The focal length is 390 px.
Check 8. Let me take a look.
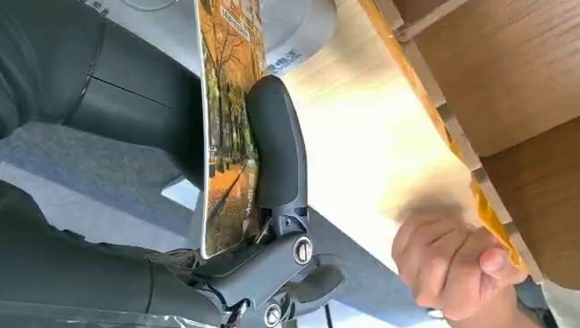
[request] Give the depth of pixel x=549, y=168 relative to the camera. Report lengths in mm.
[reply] 160 millimeters
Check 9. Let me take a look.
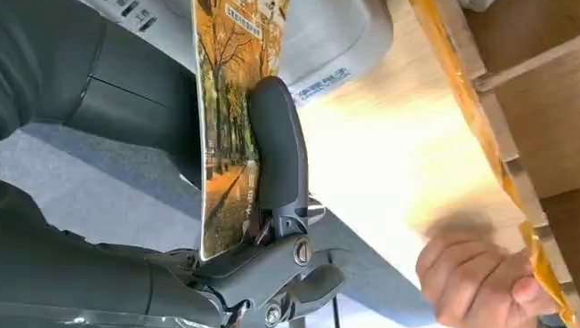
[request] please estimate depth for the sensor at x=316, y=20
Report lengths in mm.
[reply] 149 millimeters
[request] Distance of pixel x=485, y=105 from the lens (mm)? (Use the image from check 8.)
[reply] 161 millimeters
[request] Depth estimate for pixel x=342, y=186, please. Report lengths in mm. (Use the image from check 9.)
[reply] 295 millimeters
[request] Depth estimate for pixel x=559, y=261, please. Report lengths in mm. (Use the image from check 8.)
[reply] 143 millimeters
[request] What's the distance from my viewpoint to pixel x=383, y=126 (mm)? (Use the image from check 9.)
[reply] 245 millimeters
